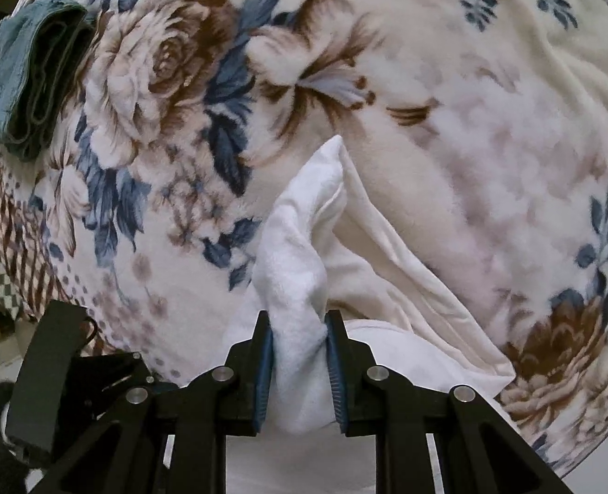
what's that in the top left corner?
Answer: a folded blue-green cloth
How far does point x=184, y=229 sit from the floral blanket at x=441, y=92?
Answer: approx. 7.9 inches
how far away is point x=179, y=188 from point x=71, y=192
Answer: approx. 6.5 inches
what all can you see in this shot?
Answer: A white cloth, black gripper fingers, a flower-patterned blanket and a folded blue-green cloth.
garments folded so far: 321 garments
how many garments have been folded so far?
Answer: 321 garments have been folded so far.
Say the depth of the floral blanket at x=441, y=92.
Answer: approx. 5.7 inches
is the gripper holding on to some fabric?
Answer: yes, a white piece
